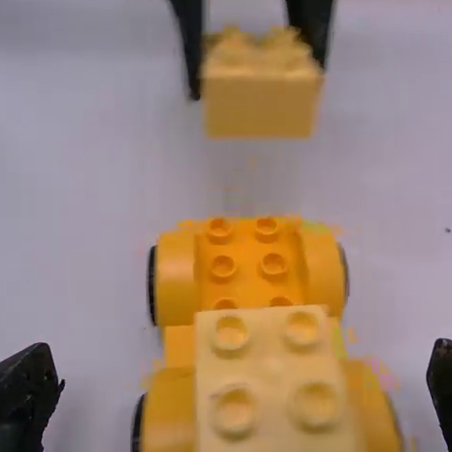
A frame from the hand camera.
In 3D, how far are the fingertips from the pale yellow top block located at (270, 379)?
1.5 cm
